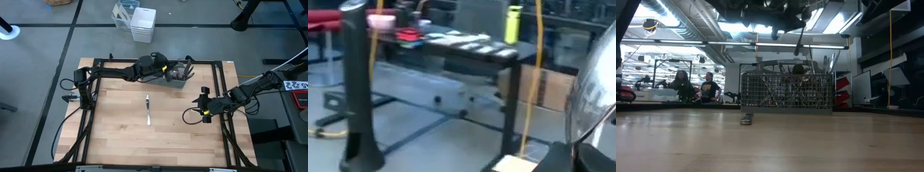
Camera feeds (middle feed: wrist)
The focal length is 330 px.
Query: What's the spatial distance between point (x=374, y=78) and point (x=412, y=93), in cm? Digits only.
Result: 57.3
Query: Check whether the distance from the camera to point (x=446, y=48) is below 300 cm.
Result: Yes
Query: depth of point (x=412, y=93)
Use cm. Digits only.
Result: 338.3
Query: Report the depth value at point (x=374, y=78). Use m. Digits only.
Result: 3.737
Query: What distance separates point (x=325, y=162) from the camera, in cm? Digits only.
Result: 223.2
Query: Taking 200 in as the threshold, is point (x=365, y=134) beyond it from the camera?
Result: No
